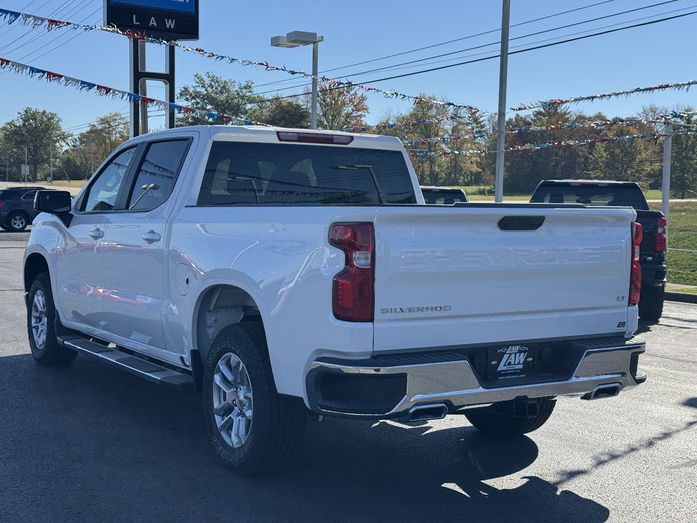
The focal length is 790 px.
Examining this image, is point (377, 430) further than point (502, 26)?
No

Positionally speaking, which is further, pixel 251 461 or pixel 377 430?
pixel 377 430

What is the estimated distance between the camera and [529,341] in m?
4.38

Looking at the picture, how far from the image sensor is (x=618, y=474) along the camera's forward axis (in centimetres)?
482

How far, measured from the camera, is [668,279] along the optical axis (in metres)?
17.0

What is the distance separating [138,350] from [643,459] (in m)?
3.62

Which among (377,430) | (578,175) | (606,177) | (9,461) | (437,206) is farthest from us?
(578,175)

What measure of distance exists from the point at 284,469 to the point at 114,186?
303 cm

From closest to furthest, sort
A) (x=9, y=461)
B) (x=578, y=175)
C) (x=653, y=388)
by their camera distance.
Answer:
(x=9, y=461) < (x=653, y=388) < (x=578, y=175)

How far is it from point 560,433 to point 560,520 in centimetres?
169

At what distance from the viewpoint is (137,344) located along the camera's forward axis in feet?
19.5

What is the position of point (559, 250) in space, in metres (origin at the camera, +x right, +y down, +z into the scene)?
(1.17, -0.06, 4.41)

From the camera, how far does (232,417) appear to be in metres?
4.78

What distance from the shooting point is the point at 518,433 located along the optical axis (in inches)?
218

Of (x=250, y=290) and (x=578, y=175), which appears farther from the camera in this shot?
(x=578, y=175)

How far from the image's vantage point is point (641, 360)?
8328mm

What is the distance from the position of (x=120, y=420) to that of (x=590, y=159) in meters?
46.9

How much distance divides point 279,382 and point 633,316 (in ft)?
7.16

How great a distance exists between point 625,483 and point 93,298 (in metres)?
4.25

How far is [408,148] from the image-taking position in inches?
1689

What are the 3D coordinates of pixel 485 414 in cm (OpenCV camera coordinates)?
(93, 104, 537)

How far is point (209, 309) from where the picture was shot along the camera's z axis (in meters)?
5.15

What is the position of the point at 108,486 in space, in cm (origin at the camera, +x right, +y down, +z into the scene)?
(-136, 127, 448)
